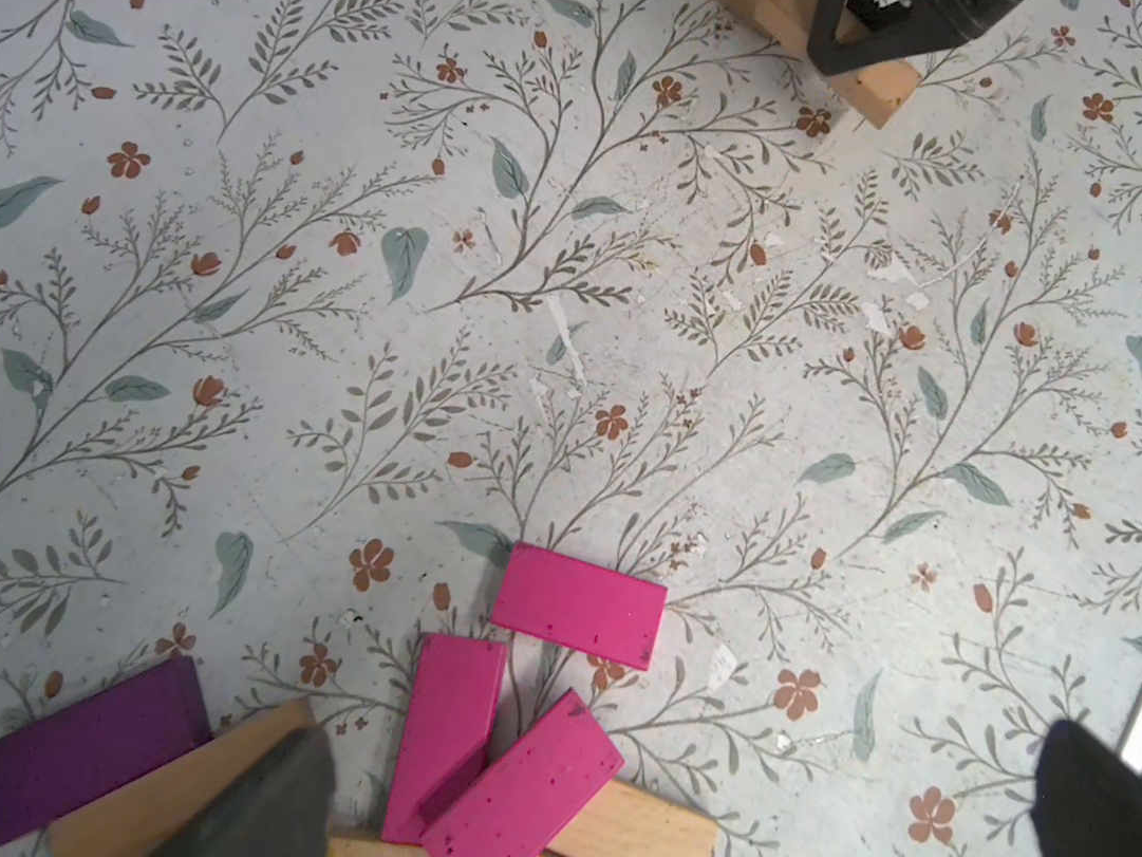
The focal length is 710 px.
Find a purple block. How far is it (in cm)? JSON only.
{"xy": [95, 746], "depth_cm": 22.8}
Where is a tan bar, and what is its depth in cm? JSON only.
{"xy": [180, 794], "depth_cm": 22.8}
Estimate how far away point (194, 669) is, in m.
0.247
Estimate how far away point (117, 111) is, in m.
0.314
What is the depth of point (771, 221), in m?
0.337
